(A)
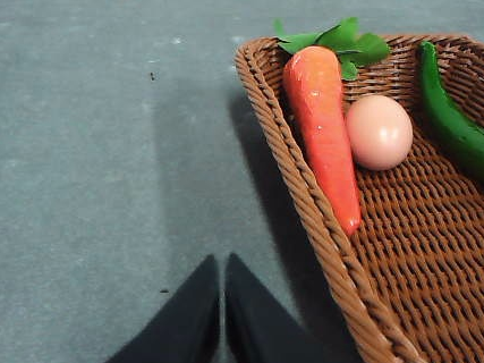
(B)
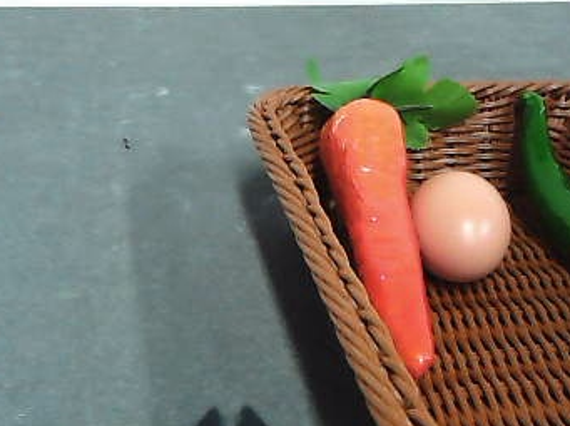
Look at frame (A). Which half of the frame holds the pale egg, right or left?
right
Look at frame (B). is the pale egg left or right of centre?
right
